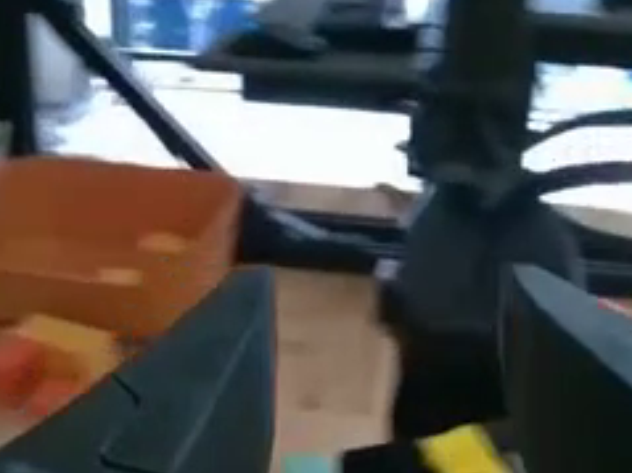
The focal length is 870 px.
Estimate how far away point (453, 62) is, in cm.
37.4
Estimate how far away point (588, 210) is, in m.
0.797
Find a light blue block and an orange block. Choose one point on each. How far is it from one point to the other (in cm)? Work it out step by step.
Light blue block: at (310, 469), depth: about 43.5 cm
Orange block: at (11, 363), depth: about 51.8 cm
Difference in the image plane: about 18.4 cm
Depth difference = 51.8 - 43.5 = 8.3 cm
Straight-line distance = sqrt(difference in the image plane^2 + depth difference^2) = sqrt(18.4^2 + 8.3^2) = 20.2 cm
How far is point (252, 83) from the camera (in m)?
1.093
